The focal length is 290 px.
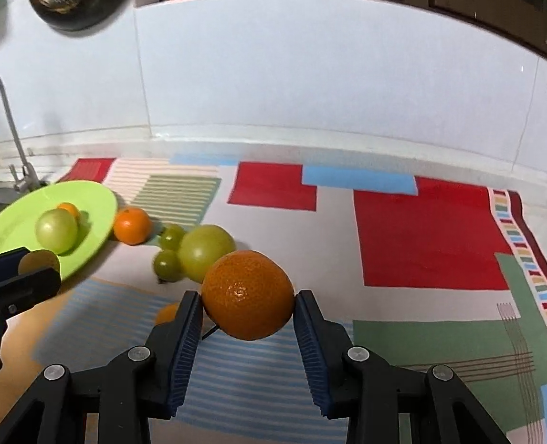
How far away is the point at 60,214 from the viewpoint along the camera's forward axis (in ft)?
0.812

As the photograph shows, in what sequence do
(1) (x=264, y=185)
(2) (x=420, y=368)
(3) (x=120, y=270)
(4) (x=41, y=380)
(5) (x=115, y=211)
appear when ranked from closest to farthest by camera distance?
(4) (x=41, y=380), (2) (x=420, y=368), (3) (x=120, y=270), (5) (x=115, y=211), (1) (x=264, y=185)

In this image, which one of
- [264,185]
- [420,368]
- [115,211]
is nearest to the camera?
[420,368]

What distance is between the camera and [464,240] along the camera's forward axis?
295 mm

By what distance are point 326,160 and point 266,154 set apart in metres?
0.083

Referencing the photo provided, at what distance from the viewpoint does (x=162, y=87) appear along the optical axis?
36.7cm

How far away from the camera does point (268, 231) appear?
311 mm

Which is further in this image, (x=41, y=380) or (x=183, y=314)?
(x=183, y=314)

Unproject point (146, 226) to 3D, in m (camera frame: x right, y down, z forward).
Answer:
(-0.130, 0.005, 0.282)

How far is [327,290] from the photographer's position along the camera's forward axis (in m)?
0.249

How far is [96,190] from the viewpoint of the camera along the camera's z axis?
336 millimetres

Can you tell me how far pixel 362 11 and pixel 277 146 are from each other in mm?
217

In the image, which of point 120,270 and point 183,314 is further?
point 120,270

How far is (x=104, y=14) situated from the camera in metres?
0.284

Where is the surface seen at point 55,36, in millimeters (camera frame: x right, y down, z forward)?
(-347, -307, 307)

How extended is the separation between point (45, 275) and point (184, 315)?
9.3cm

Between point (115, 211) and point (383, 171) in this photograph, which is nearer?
point (115, 211)

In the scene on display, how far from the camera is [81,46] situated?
12.72 inches

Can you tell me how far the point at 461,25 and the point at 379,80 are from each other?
149mm

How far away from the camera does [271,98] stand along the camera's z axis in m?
0.366

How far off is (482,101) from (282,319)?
413 millimetres

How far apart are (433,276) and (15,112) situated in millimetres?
754

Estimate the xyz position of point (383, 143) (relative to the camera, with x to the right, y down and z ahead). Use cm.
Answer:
(15.3, -10.7, 37.7)
